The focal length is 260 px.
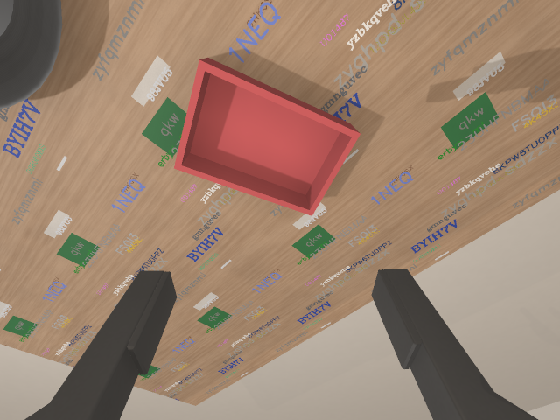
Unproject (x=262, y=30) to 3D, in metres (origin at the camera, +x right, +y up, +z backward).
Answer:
(-0.013, 0.134, -0.194)

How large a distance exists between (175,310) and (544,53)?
472mm

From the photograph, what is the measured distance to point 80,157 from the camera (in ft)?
0.788

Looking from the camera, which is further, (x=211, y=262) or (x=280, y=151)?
(x=211, y=262)

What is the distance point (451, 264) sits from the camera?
1.541 m

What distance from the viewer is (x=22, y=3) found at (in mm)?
175

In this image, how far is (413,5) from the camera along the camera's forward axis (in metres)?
0.191

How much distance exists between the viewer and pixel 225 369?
0.455 m

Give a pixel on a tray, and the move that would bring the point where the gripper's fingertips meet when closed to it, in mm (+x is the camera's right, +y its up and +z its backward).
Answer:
(261, 139), offset (-16, 88, -150)

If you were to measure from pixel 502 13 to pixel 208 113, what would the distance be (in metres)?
0.238

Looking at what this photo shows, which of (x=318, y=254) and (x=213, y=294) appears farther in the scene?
(x=213, y=294)

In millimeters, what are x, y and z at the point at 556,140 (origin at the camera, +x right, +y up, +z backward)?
(267, 67, -252)

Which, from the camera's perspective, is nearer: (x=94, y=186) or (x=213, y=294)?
(x=94, y=186)

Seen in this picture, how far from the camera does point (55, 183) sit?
0.253 metres

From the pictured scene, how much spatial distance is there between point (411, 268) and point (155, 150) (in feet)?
1.079

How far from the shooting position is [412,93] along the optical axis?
223mm

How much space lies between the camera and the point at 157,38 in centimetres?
19.4

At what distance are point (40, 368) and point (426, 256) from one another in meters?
2.777
